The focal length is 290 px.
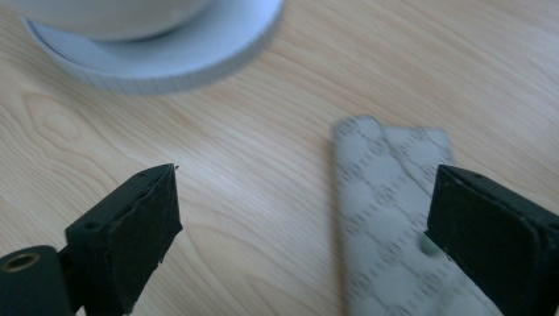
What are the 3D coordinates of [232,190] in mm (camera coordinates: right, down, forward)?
(-24, 17, 150)

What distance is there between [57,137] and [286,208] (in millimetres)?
132

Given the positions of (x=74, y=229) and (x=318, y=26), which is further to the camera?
(x=318, y=26)

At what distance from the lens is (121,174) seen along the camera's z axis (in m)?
0.151

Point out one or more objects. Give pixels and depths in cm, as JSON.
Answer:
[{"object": "flat grey patterned pouch", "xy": [389, 198], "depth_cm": 12.8}]

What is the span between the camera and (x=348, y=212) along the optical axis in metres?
0.130

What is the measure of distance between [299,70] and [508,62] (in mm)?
147

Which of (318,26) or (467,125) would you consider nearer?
(467,125)

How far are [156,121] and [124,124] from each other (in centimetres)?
1.8

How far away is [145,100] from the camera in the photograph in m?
0.169

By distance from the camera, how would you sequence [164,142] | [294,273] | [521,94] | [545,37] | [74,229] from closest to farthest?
[74,229] < [294,273] < [164,142] < [521,94] < [545,37]

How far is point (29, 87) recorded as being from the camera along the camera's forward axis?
16.8 cm

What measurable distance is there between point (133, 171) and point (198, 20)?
0.101 meters

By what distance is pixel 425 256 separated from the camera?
4.63 inches

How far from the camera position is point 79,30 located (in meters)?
0.132

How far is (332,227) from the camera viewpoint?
0.146 meters

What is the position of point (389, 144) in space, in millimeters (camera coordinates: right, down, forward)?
(55, -7, 142)

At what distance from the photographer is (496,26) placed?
21.2cm
